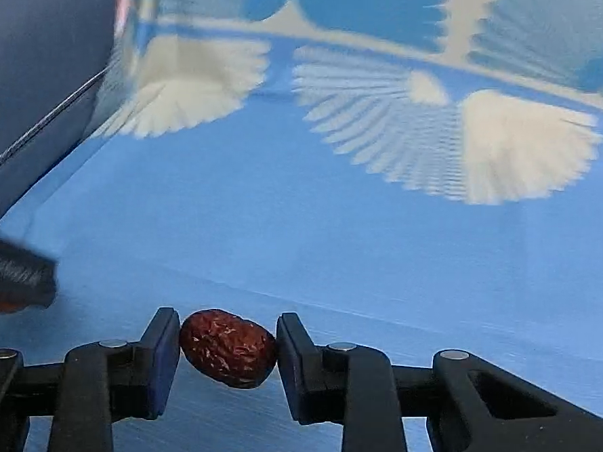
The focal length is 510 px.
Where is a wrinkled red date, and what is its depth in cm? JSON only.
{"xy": [234, 350], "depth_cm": 12.5}
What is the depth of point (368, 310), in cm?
27.0
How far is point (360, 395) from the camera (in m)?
0.079
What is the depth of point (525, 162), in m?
0.339
